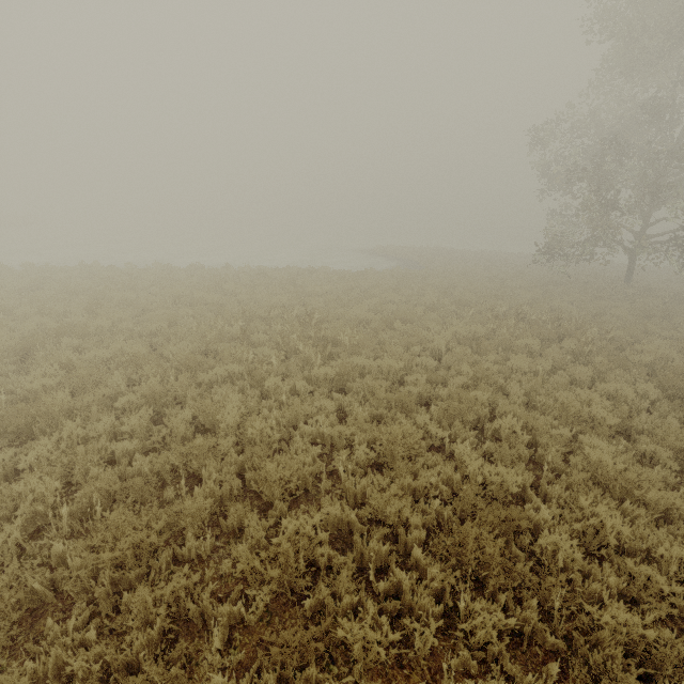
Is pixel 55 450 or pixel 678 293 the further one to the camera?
pixel 678 293

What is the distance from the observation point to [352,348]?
991cm

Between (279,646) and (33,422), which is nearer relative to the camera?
(279,646)

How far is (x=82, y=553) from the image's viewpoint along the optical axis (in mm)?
3576

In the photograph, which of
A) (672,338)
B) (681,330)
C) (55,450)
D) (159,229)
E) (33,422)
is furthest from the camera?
(159,229)

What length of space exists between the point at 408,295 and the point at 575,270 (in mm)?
20341

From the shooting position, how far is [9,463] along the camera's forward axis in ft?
16.3

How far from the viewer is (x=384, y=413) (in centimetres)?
695

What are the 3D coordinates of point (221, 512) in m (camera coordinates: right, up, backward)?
(-1.69, -2.39, -4.80)

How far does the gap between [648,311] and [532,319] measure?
632 centimetres

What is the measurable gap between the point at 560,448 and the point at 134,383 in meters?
8.73

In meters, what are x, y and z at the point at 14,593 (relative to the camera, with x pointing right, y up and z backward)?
(-3.19, -2.45, -3.33)

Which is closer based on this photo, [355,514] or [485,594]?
[485,594]

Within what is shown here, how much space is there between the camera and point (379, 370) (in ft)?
28.7

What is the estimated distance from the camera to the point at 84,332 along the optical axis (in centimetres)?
969

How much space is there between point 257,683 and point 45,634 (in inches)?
83.6

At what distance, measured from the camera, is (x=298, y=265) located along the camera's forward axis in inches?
1033

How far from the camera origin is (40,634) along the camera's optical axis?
337 centimetres

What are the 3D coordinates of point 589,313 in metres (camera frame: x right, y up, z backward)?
(11.29, 1.29, -15.60)

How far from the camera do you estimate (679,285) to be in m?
24.2

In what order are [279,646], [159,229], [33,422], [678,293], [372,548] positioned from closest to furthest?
1. [279,646]
2. [372,548]
3. [33,422]
4. [678,293]
5. [159,229]
